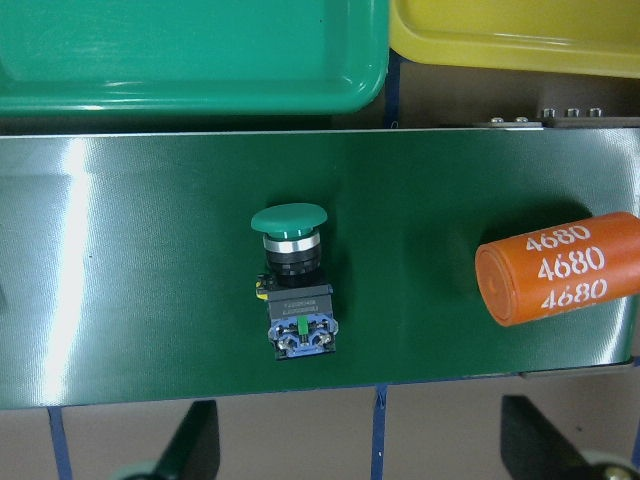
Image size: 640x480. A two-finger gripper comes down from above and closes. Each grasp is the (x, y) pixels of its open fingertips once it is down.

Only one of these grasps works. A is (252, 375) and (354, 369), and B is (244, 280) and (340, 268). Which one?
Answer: B

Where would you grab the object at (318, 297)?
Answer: [[238, 281], [346, 268]]

